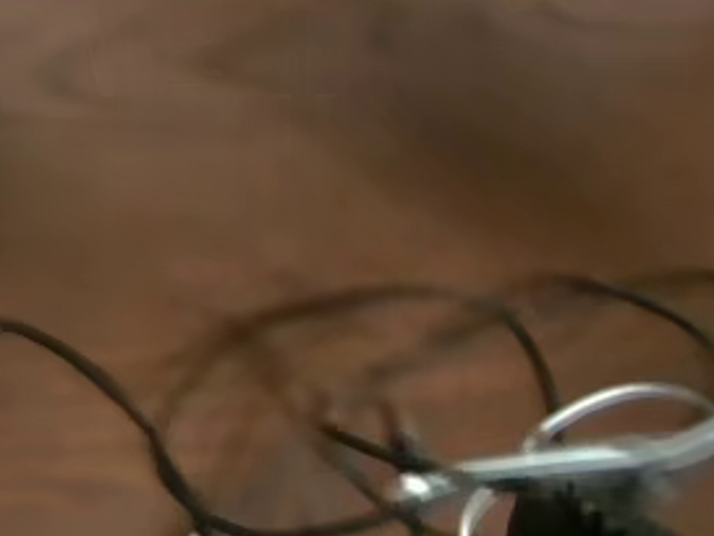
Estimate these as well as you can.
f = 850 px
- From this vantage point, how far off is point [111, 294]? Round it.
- 45 cm
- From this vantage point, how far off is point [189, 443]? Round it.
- 44 cm
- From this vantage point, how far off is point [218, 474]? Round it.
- 44 cm
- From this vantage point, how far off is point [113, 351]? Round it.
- 44 cm
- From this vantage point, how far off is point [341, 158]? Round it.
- 56 cm
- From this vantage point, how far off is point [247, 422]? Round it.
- 46 cm
